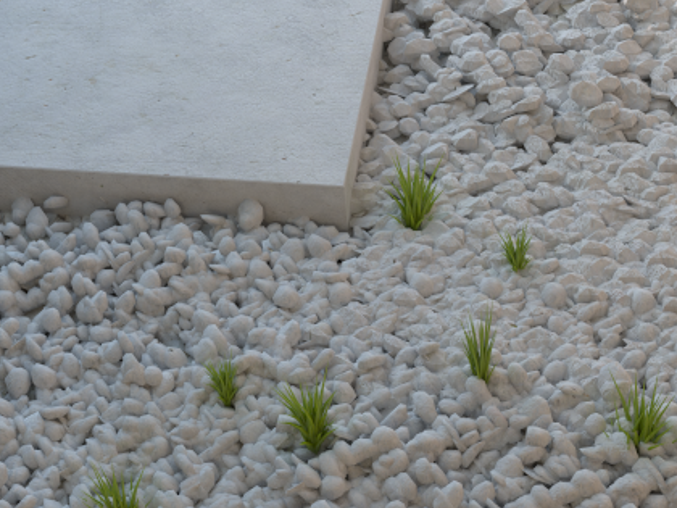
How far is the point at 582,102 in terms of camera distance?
2.52 m

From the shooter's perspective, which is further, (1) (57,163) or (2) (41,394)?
(1) (57,163)

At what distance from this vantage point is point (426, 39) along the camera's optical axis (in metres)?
2.65

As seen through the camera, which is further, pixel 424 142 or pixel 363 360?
pixel 424 142

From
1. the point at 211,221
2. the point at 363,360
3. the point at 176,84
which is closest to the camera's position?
the point at 363,360

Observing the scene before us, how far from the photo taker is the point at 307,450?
2.09 meters

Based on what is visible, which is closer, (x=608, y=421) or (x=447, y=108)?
(x=608, y=421)

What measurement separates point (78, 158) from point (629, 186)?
3.03 feet

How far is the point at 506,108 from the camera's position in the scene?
8.26 ft

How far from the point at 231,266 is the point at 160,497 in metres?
0.44

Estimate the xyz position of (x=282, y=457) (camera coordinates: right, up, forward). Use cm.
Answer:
(-8, -30, 208)

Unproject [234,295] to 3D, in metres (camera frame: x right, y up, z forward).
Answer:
(-0.17, -0.07, 2.29)

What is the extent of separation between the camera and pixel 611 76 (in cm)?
254

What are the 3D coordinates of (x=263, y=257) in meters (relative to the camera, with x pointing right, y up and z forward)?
(-0.12, -0.01, 2.33)

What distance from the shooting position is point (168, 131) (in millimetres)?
2457

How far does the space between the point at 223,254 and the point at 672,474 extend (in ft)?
2.57

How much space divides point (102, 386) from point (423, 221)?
23.8 inches

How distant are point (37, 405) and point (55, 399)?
0.10 feet

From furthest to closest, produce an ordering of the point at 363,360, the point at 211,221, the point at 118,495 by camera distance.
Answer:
the point at 211,221 → the point at 363,360 → the point at 118,495

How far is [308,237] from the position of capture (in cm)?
239

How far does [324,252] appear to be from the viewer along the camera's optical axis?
7.66 ft

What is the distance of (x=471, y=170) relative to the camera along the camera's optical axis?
96.7 inches

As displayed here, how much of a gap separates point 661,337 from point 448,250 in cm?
36
